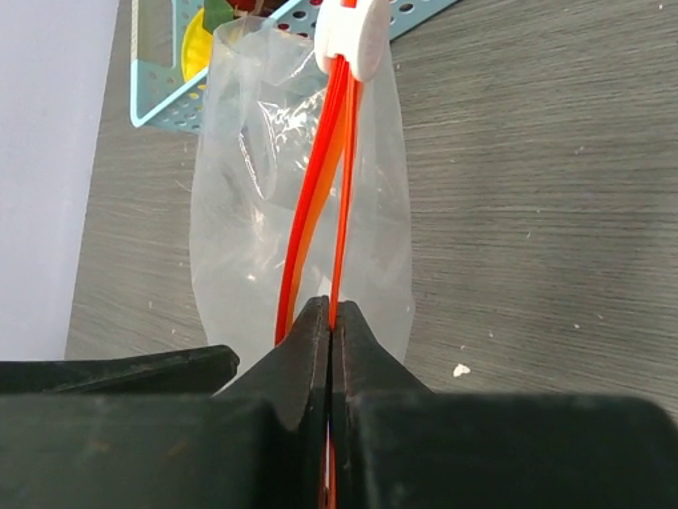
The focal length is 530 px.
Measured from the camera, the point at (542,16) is 10.9 in away.
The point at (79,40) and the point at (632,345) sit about 30.0 in from each other.
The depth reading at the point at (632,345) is 9.1 in.
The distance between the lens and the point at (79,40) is 28.0 in.
